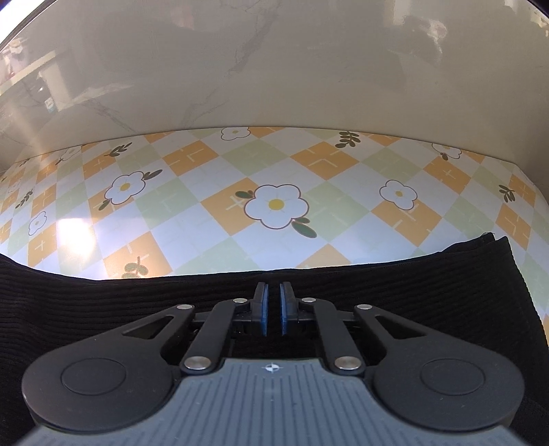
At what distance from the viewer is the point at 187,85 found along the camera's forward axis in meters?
0.268

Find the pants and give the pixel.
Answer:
[137,302]

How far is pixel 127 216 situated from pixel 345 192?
209mm

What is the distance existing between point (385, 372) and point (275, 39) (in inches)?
11.26

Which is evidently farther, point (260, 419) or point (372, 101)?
point (372, 101)

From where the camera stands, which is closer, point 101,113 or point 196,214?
point 196,214

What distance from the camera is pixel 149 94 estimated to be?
0.276m

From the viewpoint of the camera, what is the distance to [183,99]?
0.928 feet

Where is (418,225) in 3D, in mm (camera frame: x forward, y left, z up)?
(197, -128, 0)

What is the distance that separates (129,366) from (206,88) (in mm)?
302

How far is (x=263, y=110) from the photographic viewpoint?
11.37 inches

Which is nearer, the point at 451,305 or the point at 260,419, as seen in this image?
the point at 260,419

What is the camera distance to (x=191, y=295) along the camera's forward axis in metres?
0.140

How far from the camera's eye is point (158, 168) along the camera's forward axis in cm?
26.7

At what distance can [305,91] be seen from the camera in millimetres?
263

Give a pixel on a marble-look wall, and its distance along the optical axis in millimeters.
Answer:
(240,69), 248 millimeters

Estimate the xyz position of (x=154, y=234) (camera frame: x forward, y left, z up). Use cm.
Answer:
(20.5, 10.2, -0.8)

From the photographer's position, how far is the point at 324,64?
234mm

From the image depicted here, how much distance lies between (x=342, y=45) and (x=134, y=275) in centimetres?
29.5
